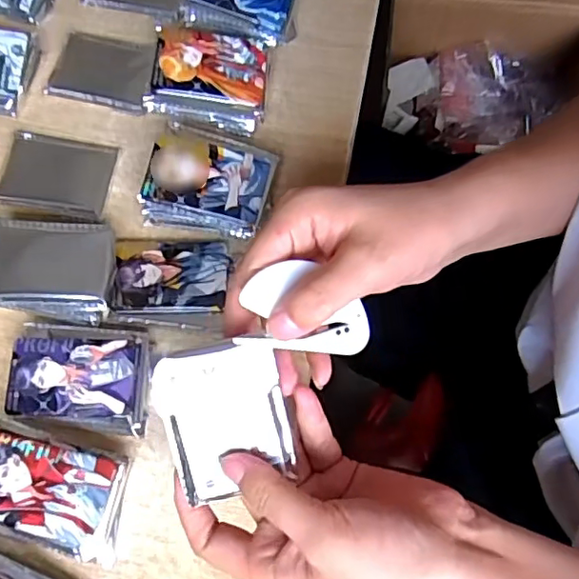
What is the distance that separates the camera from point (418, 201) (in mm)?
306

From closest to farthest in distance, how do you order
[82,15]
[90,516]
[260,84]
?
[90,516] → [260,84] → [82,15]

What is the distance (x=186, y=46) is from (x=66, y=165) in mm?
132

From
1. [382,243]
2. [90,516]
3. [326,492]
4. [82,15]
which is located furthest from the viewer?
[82,15]

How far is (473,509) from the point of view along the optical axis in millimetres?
312

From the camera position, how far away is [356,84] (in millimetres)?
469

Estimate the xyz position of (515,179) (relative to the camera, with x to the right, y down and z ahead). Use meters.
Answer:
(0.137, -0.067, 0.343)

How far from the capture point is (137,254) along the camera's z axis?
42.2 cm

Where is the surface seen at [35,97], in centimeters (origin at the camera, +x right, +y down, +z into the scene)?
(-21.1, -16.0, 47.2)

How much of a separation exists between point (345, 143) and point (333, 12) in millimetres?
133

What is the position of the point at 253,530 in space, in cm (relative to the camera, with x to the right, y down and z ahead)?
(-2.0, 13.7, 32.1)

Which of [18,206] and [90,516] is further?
[18,206]

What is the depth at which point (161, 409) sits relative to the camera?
0.301 metres

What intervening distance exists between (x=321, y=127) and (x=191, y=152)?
11.4 cm

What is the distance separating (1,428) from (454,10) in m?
0.899

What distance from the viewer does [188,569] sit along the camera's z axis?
370 millimetres

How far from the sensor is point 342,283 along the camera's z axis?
278 millimetres

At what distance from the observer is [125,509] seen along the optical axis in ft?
1.249

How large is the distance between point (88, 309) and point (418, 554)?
0.887ft

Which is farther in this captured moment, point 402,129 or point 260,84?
point 402,129

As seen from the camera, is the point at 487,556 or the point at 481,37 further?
the point at 481,37

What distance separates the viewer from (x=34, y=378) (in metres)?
0.387

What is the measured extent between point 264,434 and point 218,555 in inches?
2.78
